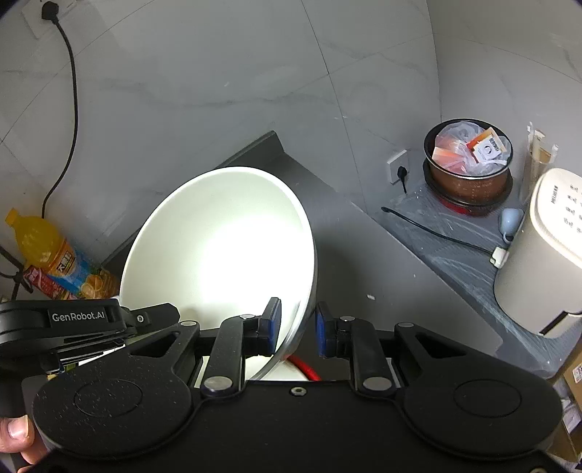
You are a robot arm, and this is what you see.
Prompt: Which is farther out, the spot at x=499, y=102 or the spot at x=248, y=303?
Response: the spot at x=499, y=102

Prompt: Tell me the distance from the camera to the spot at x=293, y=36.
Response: ~0.387 m

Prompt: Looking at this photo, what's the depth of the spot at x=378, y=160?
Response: ~0.694 m

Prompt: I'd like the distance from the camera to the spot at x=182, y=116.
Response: ~0.386 m

